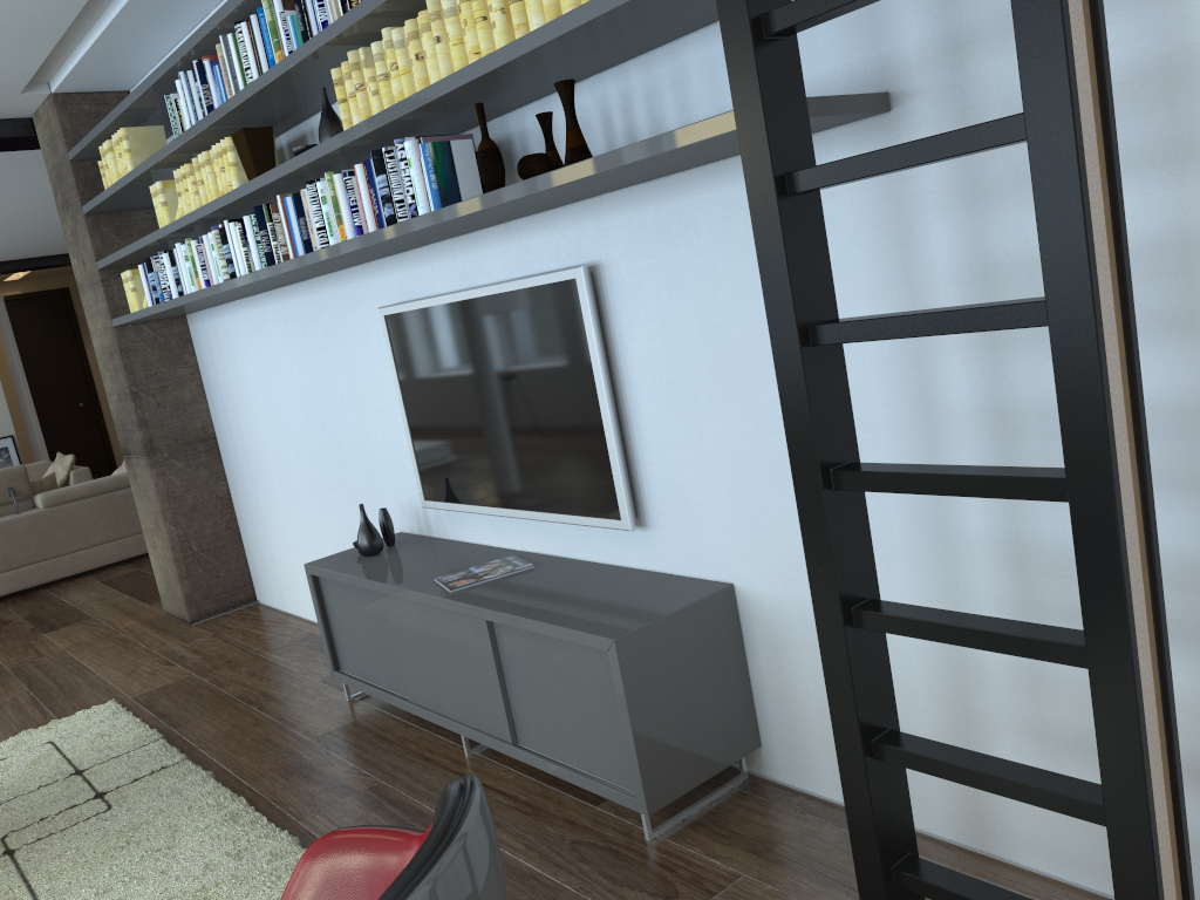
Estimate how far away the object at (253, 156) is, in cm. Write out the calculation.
Opposite edges: (242, 128), (261, 174)
Real size ≈ 19.6 cm
Size in the image = √((261 - 242)² + (174 - 128)²) = 50 px
Focal length ≈ 1040 px
Distance from the camera = focal length · real size / size in the image = 1040 · 19.6 / 50 = 407.7 cm
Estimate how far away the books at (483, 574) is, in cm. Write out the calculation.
Opposite edges: (440, 586), (526, 560)
Real size ≈ 30.7 cm
Size in the image = √((526 - 440)² + (586 - 560)²) = 90 px
Distance from the camera = focal length · real size / size in the image = 1040 · 30.7 / 90 = 354.8 cm
